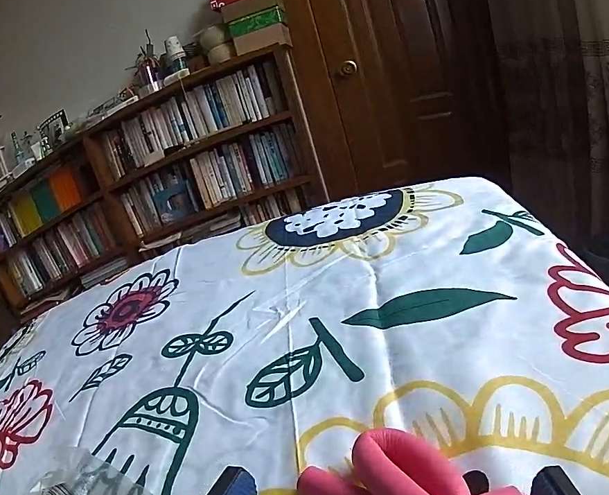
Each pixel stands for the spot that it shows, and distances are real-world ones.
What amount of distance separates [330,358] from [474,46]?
173.7cm

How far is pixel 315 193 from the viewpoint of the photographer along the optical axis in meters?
1.638

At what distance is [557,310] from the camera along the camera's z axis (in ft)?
0.738

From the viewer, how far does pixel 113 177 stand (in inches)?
63.87

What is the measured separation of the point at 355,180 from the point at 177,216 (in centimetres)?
73.2

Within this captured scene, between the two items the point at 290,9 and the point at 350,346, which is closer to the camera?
the point at 350,346

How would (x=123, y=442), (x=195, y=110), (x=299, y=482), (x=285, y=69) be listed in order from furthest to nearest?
(x=195, y=110), (x=285, y=69), (x=123, y=442), (x=299, y=482)

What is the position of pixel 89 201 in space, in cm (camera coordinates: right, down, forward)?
(-90.2, -24.0, 162.4)

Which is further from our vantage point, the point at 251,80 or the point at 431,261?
the point at 251,80

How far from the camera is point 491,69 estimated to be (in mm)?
1579

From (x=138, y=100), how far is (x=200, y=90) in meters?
0.239

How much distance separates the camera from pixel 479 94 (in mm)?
1623

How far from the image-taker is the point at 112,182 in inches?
63.39

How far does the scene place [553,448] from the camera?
5.68 inches

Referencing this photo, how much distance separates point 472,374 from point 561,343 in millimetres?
56

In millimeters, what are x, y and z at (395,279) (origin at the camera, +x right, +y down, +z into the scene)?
(68, 23, 315)

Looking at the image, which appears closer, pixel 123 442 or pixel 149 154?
pixel 123 442

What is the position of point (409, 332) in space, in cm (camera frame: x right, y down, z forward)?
(6.4, 5.2, 25.2)

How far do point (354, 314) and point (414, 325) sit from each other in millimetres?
48

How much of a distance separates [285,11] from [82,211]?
1.133 m

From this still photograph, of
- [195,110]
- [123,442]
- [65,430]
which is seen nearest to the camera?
[123,442]

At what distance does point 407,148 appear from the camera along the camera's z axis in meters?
1.718

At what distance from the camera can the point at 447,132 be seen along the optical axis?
1.684 metres
